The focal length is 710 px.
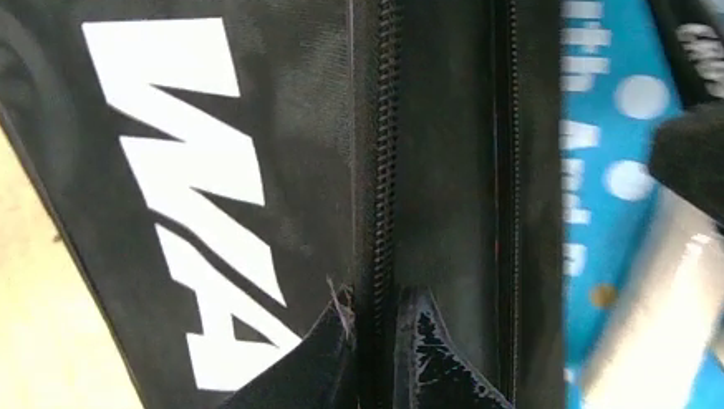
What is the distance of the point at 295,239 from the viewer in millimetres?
216

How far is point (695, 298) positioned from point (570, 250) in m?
0.04

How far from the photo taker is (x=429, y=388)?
9.1 cm

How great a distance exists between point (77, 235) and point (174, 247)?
0.03 metres

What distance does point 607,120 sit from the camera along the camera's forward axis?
182 millimetres

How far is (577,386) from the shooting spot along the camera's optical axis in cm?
21.3

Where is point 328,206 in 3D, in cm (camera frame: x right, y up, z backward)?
(-0.9, 0.0, -20.7)

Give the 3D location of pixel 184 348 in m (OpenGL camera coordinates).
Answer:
(-0.058, -0.047, -0.243)

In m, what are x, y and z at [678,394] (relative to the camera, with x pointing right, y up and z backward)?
(0.091, -0.055, -0.198)

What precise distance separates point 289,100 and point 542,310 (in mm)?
94

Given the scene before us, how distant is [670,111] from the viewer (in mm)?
176

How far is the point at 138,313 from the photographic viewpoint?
24.2 cm

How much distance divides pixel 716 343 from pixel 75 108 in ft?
0.63

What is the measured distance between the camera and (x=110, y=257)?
235 millimetres

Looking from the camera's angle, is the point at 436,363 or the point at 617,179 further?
the point at 617,179

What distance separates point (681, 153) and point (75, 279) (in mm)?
198

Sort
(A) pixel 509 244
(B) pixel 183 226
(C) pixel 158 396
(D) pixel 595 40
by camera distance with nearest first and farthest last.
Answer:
(D) pixel 595 40 → (A) pixel 509 244 → (B) pixel 183 226 → (C) pixel 158 396

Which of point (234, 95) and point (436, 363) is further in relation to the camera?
point (234, 95)

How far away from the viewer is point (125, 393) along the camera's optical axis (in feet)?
0.87

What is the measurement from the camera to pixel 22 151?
0.23 m

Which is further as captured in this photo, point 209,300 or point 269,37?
point 209,300

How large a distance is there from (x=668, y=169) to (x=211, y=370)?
0.559 feet

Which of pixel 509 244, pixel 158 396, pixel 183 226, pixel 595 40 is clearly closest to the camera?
pixel 595 40
